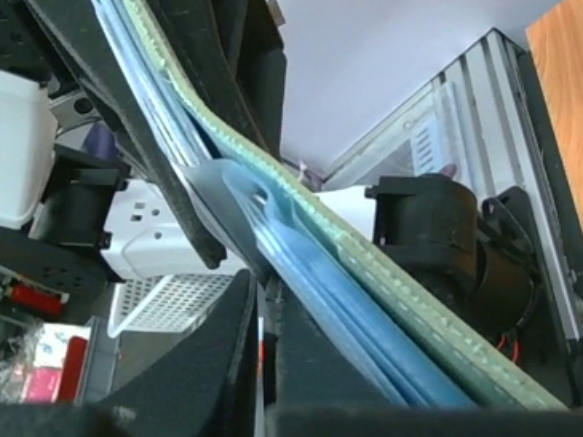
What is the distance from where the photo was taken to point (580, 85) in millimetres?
570

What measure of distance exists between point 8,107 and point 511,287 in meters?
0.349

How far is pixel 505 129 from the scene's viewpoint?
626 mm

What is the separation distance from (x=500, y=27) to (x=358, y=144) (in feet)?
0.707

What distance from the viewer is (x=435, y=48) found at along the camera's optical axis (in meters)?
0.725

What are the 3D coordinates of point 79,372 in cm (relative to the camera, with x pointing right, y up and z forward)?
(-112.0, -81.2, 366.3)

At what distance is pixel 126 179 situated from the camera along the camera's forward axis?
0.475 m

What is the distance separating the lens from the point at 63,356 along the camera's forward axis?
3.641 metres

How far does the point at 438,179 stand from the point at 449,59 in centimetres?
31.5

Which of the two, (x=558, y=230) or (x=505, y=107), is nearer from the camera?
(x=558, y=230)

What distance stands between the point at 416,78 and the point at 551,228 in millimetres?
280

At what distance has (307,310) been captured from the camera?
110 millimetres

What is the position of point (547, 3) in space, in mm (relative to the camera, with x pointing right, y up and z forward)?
(255, 214, 674)

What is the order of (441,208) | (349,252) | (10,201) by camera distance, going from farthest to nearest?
(441,208)
(10,201)
(349,252)

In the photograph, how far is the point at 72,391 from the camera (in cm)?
363.1

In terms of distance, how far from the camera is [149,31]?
0.470 ft

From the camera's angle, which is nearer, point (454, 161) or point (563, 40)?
point (563, 40)

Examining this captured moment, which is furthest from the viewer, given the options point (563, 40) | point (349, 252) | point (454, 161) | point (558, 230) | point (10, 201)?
point (454, 161)

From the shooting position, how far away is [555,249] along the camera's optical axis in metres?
0.526

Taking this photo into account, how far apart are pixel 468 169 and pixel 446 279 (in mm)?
228

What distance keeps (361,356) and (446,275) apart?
360mm

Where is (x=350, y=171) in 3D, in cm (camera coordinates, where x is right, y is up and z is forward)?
(7.1, 5.7, 81.9)

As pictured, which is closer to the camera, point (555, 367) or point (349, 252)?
point (349, 252)
